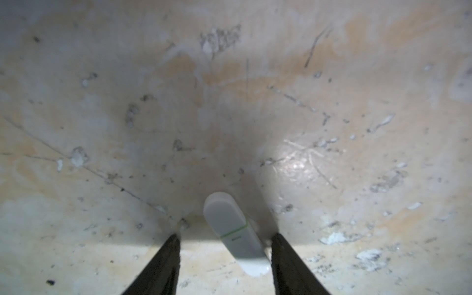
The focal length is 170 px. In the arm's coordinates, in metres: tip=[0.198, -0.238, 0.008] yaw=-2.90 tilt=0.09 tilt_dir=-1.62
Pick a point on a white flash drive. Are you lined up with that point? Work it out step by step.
White flash drive: at (233, 230)
Where the gripper would land: (230, 241)
Gap right in the picture ≈ 0.002 m
Gap up in the picture ≈ 0.015 m
Picture right, in the arm's axes = (cos(yaw), sin(yaw)) = (cos(-2.90), sin(-2.90)) = (-0.971, -0.239)
Picture up, in the arm's axes = (-sin(yaw), cos(yaw)) = (0.239, -0.971)
Move = gap right × picture right + gap up × picture up = 0.002 × (-0.971, -0.239) + 0.015 × (0.239, -0.971) = (0.002, -0.015) m
Goal = tip + move = (0.198, -0.238) + (0.002, -0.015) = (0.200, -0.253) m
Length of the move = √(0.002² + (-0.015)²) = 0.015 m
Lined up (within 0.02 m)? 0.015 < 0.02, so yes
